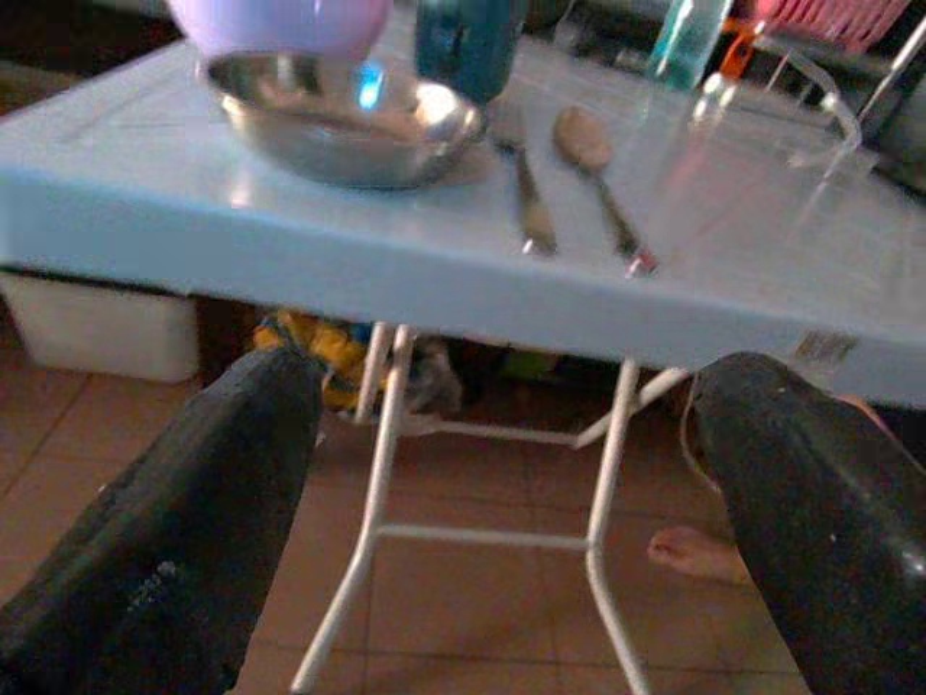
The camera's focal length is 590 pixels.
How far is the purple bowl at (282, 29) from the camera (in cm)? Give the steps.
Physical size ≈ 11.2 cm
Edge pixels: (183, 29), (381, 29)
Size in pixels = 381 - 183 = 198 px
Distance from the camera = focal length · physical size / size in pixels = 590 · 11.2 / 198 = 33.4 cm
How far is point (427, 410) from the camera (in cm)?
97.4
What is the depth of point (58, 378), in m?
1.004
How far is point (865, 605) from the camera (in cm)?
6.1
